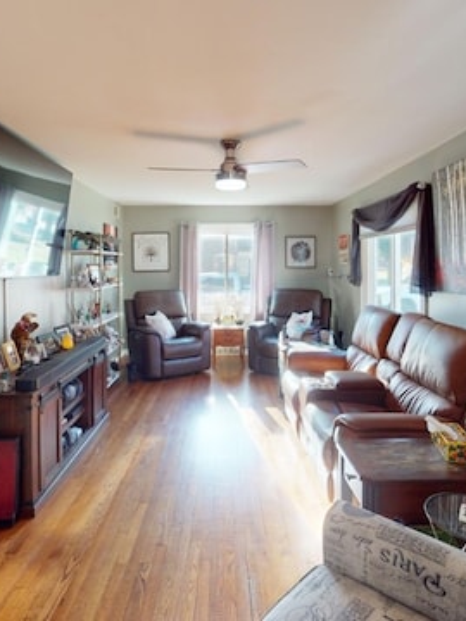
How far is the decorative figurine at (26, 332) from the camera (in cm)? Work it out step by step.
Edge pixels: (35, 314), (17, 352)
Real size ≈ 29.3 cm
Size in pixels = √((35 − 17)² + (352 − 314)²) = 42 px
Focal length ≈ 460 px
Depth = focal length × real size ÷ size in pixels = 460 × 29.3 ÷ 42 = 320.9 cm
